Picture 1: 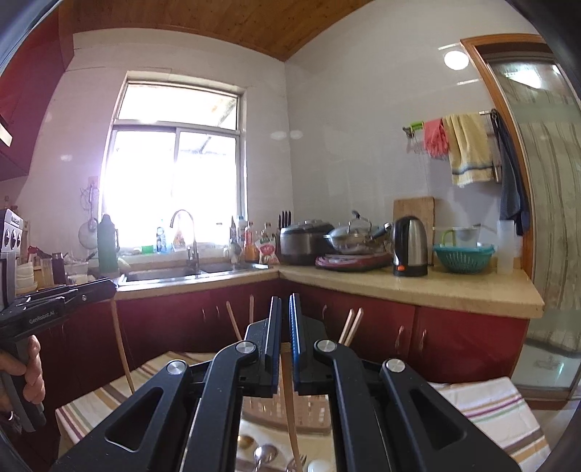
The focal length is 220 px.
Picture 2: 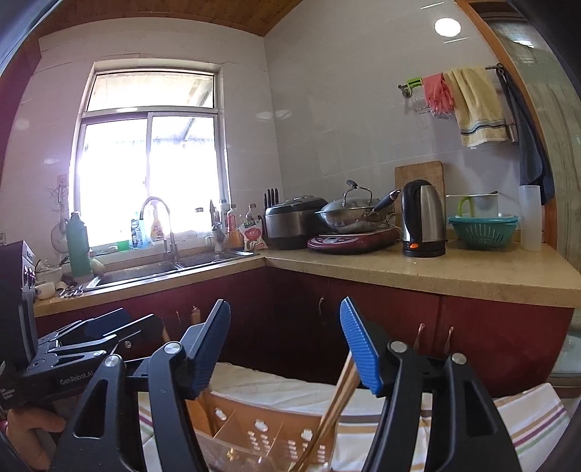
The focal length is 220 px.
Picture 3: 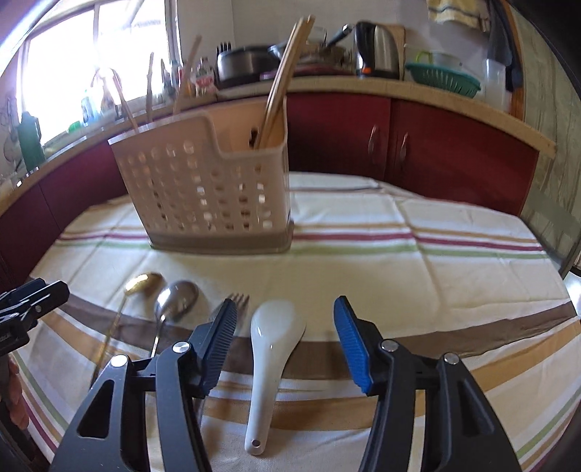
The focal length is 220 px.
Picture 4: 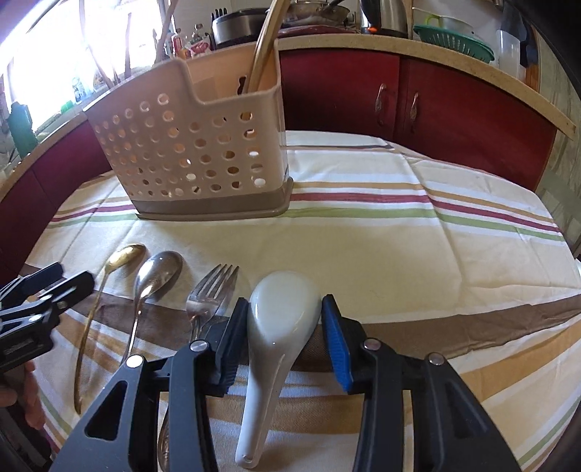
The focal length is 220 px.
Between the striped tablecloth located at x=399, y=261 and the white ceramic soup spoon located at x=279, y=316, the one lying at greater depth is the striped tablecloth.
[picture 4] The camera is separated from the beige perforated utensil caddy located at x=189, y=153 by 15 cm.
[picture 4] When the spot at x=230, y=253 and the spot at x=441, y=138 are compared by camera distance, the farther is the spot at x=441, y=138.
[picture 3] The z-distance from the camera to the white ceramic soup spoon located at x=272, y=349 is 13 cm.
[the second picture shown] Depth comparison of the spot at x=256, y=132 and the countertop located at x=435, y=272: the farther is the spot at x=256, y=132.
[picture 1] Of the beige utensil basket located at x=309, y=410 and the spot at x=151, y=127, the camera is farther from the spot at x=151, y=127.
